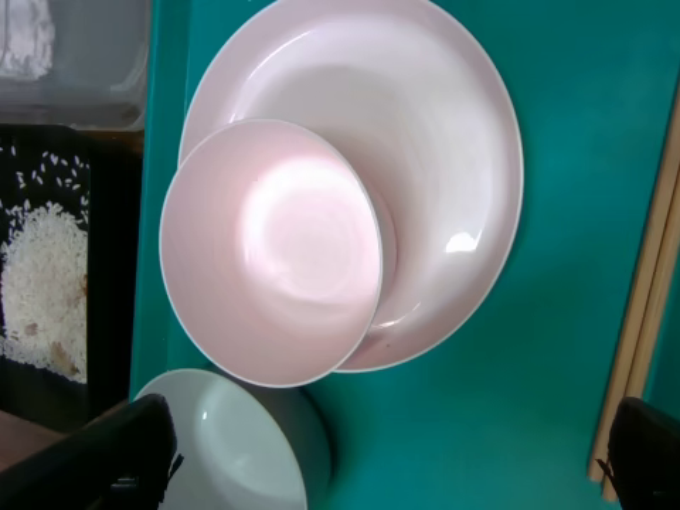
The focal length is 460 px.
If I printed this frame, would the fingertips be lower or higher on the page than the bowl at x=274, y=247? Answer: Lower
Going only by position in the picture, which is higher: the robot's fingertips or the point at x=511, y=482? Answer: The robot's fingertips
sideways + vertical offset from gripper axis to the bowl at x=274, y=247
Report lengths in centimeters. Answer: 6.7 centimeters to the left, 3.4 centimeters down
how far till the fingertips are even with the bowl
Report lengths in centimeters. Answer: Approximately 16.7 centimeters
